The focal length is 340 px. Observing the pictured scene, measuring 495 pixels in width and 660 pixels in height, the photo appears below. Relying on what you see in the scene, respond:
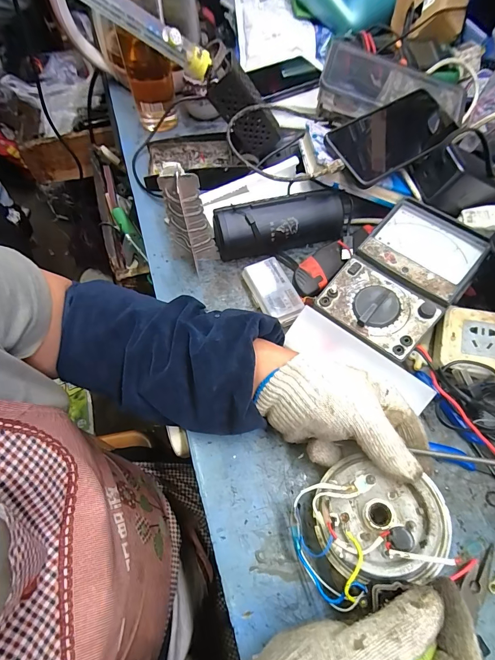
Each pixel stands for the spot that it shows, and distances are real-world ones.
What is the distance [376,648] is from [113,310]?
1.009 ft

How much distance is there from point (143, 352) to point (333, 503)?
0.661ft

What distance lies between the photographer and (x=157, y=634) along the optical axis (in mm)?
315

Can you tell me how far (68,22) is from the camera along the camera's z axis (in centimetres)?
52.6

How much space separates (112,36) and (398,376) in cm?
69.8

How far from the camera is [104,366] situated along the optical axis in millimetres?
307

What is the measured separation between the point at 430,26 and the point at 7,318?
2.248 feet

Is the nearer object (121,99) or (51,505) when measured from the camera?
(51,505)

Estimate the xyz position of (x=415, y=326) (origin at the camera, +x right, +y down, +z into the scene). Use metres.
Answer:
(0.169, -0.001, 0.334)

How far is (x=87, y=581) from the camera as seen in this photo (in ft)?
0.784

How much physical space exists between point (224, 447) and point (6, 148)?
1850 millimetres

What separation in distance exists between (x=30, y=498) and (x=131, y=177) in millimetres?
434

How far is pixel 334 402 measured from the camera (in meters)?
0.241

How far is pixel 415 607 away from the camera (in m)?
0.188

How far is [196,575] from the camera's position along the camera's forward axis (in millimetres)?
431

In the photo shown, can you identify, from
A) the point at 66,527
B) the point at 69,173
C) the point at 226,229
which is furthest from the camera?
the point at 69,173

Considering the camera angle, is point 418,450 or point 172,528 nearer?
point 418,450

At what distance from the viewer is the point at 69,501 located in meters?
0.255

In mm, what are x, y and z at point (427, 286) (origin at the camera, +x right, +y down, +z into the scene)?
(184, -41, 344)

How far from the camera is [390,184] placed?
16.45 inches

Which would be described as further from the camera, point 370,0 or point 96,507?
point 370,0

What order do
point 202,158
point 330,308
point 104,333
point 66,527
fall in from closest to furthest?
point 66,527, point 104,333, point 330,308, point 202,158

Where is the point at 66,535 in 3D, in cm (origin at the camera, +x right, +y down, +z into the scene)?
(-13.8, 15.9, 24.9)
